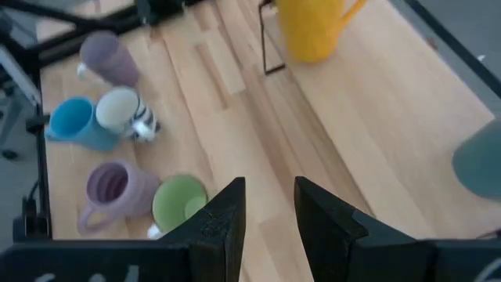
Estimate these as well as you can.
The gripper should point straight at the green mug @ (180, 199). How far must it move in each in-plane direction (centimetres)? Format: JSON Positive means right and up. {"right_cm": -12.8, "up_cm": -18.9}
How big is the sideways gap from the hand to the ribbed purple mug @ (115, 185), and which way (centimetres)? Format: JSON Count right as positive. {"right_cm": -25.5}
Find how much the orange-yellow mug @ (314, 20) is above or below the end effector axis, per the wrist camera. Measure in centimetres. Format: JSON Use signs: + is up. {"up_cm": 8.5}
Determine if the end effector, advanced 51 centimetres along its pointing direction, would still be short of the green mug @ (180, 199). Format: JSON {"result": false}
